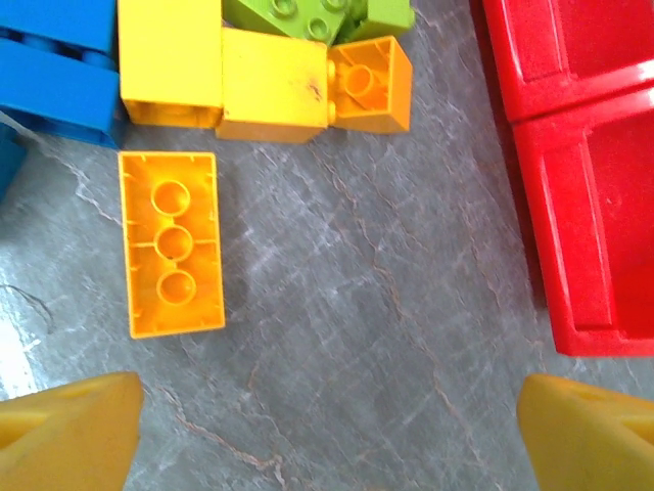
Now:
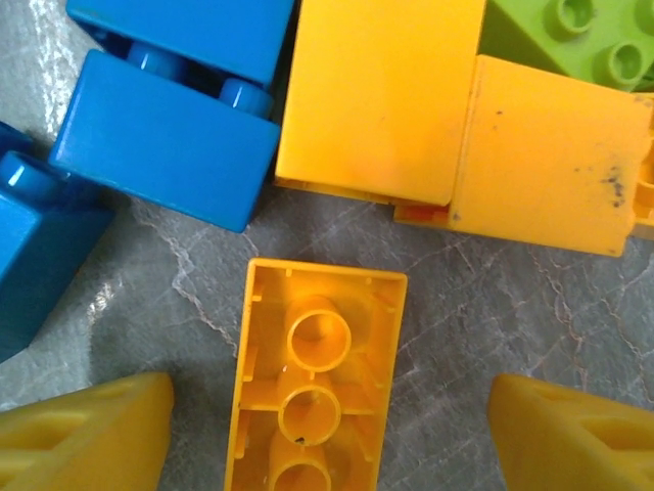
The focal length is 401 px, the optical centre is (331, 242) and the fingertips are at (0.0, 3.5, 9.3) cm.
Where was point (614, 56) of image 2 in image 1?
[310, 25]
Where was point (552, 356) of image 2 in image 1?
[338, 213]
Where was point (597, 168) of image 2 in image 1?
[301, 80]
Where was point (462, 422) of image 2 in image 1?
[288, 262]
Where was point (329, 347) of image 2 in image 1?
[181, 206]
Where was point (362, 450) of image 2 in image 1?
[209, 261]
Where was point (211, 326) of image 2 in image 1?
[107, 218]
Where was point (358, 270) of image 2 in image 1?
[185, 153]
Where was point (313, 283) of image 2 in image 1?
[165, 172]
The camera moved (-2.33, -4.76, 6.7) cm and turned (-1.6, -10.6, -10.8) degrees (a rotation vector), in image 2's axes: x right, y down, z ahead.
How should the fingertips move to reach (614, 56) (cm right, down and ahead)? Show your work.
In image 1: (310, 25)
Lens distortion: small
Without the rotation = (310, 25) rotated by (1.6, 10.6, 10.8) degrees = (428, 13)
Disparity in x = 428 - 614 = -186 px
Pixels from centre = 428 - 331 = 97 px
Depth = (focal length * move right - pixels from centre * move ahead) / disparity = (401 * (-2.33) - 97 * 6.7) / (-186) = (-934.33 - 649.9) / (-186) = -1584.23 / (-186) = 8.5 cm
Right of the camera = (x - centre x) * depth / focal length = (614 - 331) * 8.5 / 401 = 6.0 cm
Down from the camera = (y - centre y) * depth / focal length = (56 - 242) * 8.5 / 401 = -3.9 cm
From the fingertips = (right, down, depth) - fingertips = (6.0, -3.9, 8.5) - (0.0, 3.5, 9.3) = (6.0, -7.4, -0.8) cm
Between the fingers? no
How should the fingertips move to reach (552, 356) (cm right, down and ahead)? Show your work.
In image 1: (338, 213)
Lens distortion: small
Without the rotation = (338, 213) rotated by (1.6, 10.6, 10.8) degrees = (420, 210)
Disparity in y = 210 - 356 = -146 px
Pixels from centre = 210 - 242 = -32 px
Depth = (focal length * move down - pixels from centre * move ahead) / disparity = (401 * (-4.76) - (-32) * 6.7) / (-146) = (-1908.76 - (-214.4)) / (-146) = -1694.36 / (-146) = 11.6 cm
Right of the camera = (x - centre x) * depth / focal length = (552 - 331) * 11.6 / 401 = 6.4 cm
Down from the camera = (y - centre y) * depth / focal length = (356 - 242) * 11.6 / 401 = 3.3 cm
From the fingertips = (right, down, depth) - fingertips = (6.4, 3.3, 11.6) - (0.0, 3.5, 9.3) = (6.4, -0.2, 2.3) cm
Between the fingers? no
